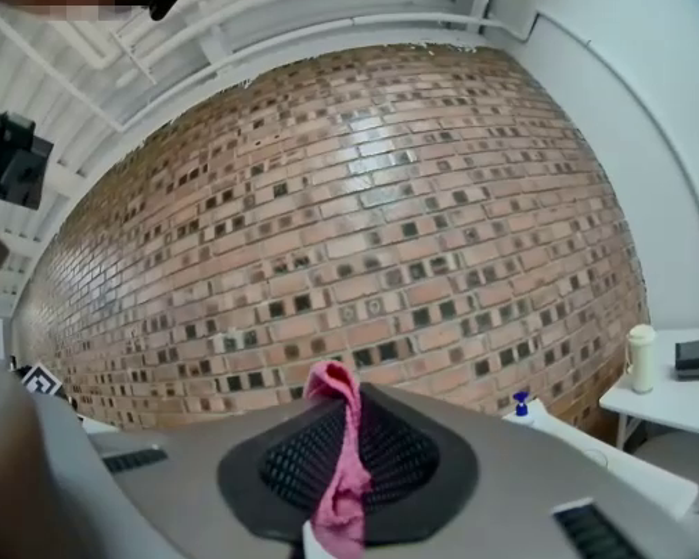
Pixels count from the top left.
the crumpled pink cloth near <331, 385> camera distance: 9 centimetres
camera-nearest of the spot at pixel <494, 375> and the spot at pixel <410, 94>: the spot at pixel <494, 375>
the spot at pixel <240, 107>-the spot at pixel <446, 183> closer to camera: the spot at pixel <446, 183>
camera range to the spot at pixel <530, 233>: 54 centimetres
